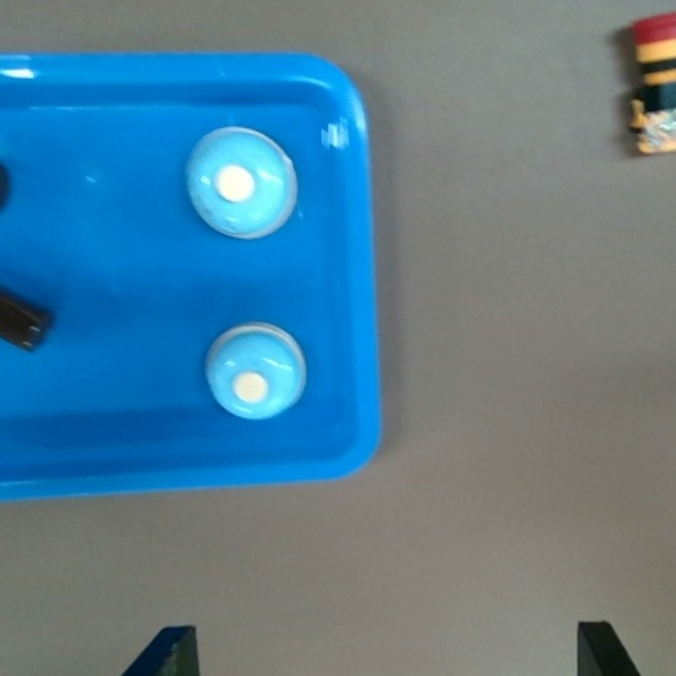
Question: How much distance separates the camera from the tray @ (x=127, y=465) in centimetres? A rough figure will do.
Answer: 44 cm

Question: Tell me which way, left or right, the TCP should go for the tray.
Answer: Left

